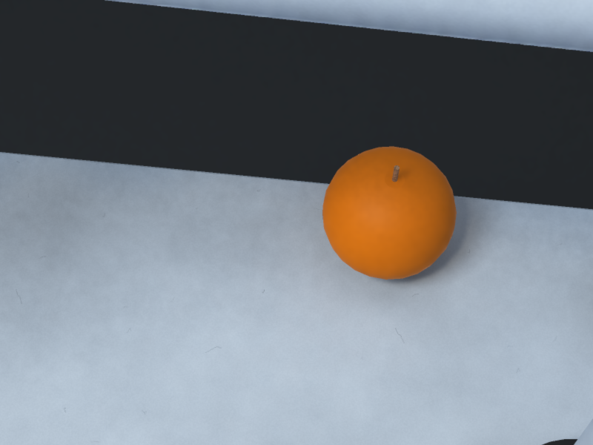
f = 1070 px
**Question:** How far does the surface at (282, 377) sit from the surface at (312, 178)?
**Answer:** I'd say 1.02 m.

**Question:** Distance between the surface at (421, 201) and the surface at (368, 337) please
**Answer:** Estimated: 0.07 m.

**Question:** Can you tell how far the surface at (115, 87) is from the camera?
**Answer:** 1.60 m, roughly.

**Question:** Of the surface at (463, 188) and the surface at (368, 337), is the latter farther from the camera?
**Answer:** no

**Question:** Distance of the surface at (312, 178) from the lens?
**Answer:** Looks like 1.52 m.

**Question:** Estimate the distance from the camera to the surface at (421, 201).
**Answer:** Approximately 0.49 m.

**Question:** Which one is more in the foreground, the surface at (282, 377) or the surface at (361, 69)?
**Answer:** The closer one is the surface at (282, 377).

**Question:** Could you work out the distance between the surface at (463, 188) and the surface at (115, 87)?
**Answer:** 0.54 m

